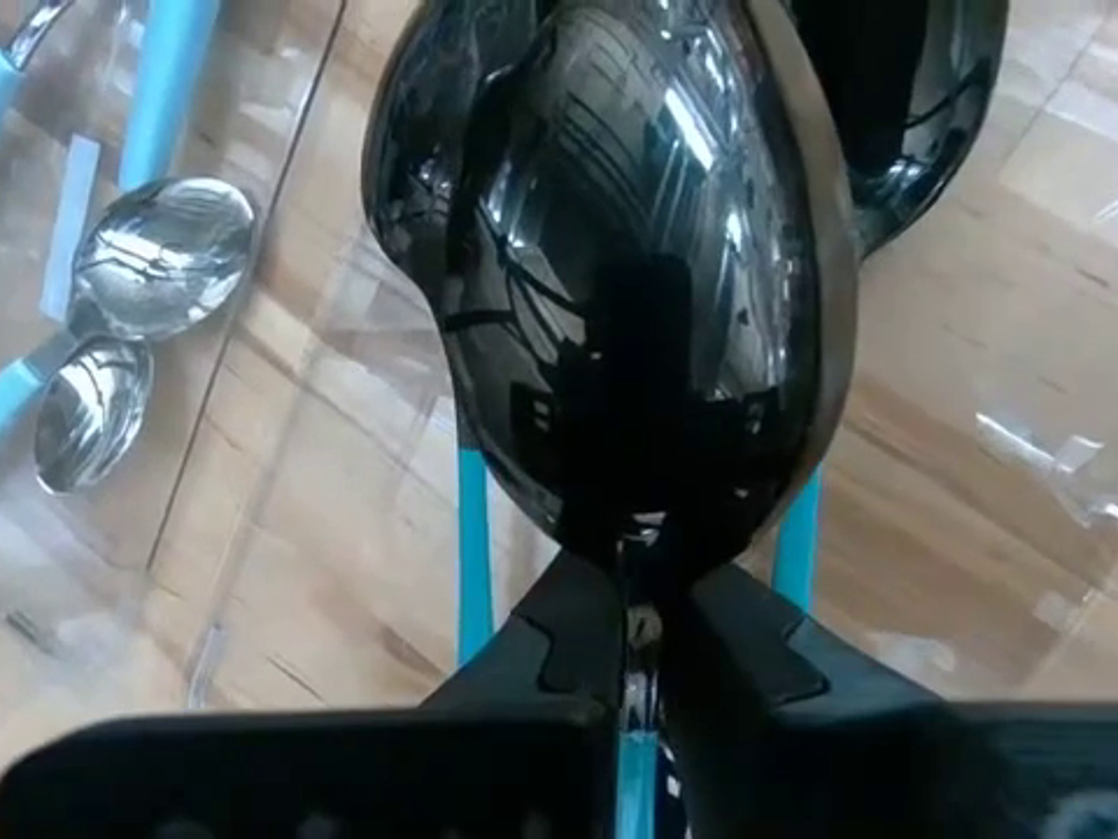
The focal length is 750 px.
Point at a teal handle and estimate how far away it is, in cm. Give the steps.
Position in the image: (180, 59)
Endpoints: (136, 88), (191, 99)
Apparent size = √((191 − 136)² + (99 − 88)²) = 56 px
Actual size ≈ 1.2 cm
Depth = focal length × actual size / apparent size = 750 × 1.2 / 56 = 16.1 cm
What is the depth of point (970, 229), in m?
0.12
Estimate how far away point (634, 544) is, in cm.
8.0
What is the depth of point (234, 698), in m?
0.18
